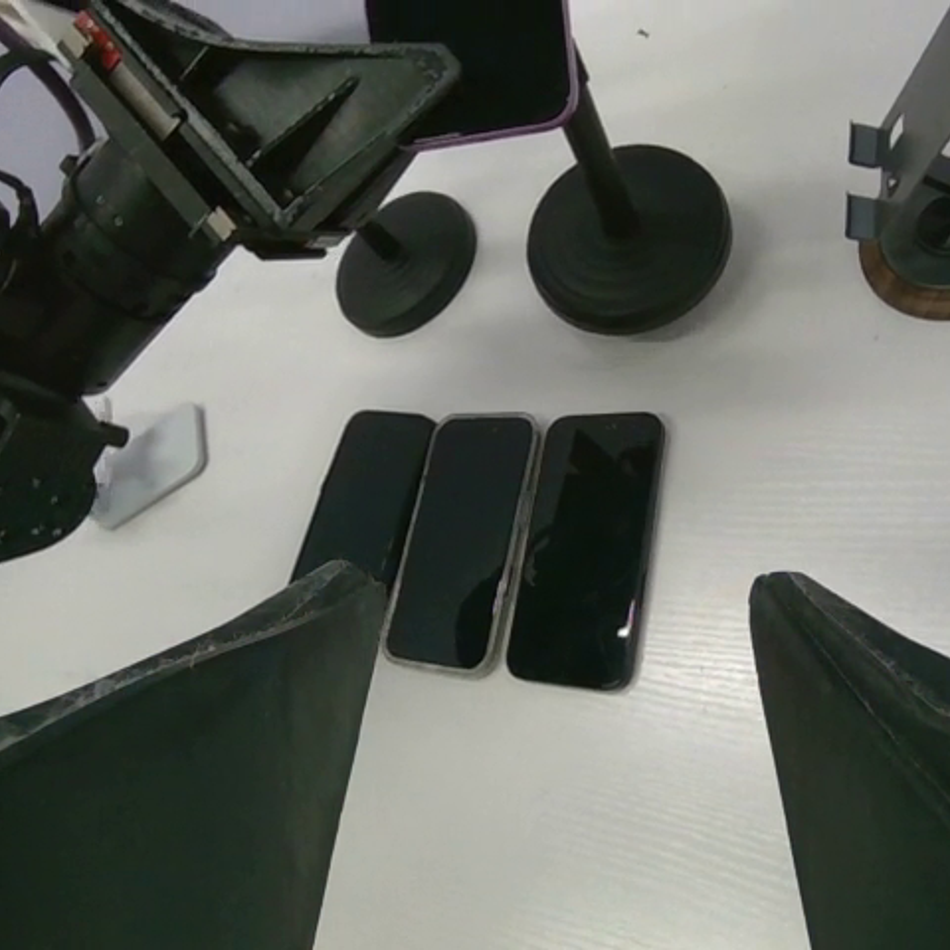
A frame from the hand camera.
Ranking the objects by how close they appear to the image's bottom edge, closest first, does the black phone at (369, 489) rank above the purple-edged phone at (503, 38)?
yes
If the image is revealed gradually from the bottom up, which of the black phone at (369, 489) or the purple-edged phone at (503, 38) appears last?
the purple-edged phone
